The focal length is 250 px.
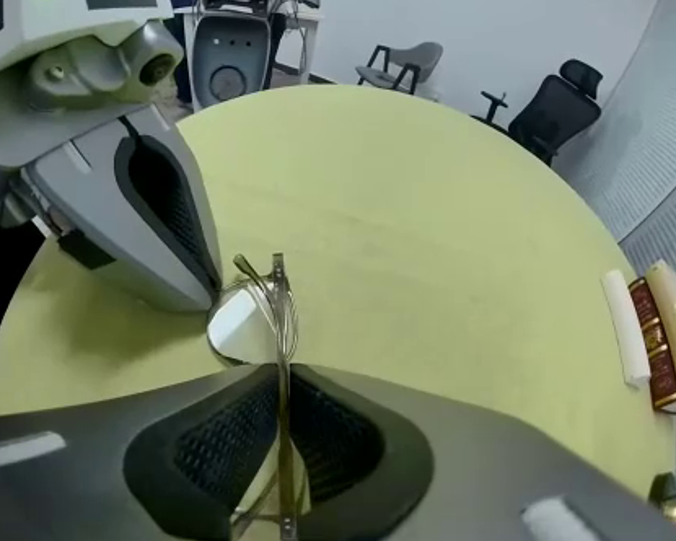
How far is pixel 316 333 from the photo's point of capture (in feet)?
0.485

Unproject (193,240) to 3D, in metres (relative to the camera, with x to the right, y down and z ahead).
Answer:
(-0.074, -0.014, 0.110)

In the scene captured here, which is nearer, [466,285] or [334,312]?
[334,312]

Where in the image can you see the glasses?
(251, 323)

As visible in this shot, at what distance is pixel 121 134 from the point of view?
6.4 cm

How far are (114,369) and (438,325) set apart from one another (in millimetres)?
208

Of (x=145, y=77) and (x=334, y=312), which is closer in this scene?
(x=145, y=77)

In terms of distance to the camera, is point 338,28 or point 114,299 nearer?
point 114,299

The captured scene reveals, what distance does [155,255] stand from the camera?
0.266 feet

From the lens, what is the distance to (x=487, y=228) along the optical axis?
0.865 ft

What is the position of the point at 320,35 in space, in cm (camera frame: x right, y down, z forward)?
(-6.0, -235.3, 183.9)

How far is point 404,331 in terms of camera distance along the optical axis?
167mm

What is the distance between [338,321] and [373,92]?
18.74 inches

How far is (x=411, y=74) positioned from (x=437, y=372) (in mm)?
1980

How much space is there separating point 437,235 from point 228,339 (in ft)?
0.646

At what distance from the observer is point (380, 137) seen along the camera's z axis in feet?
1.008

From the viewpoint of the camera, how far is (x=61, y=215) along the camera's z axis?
47mm

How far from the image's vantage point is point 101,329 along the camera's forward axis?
0.103m
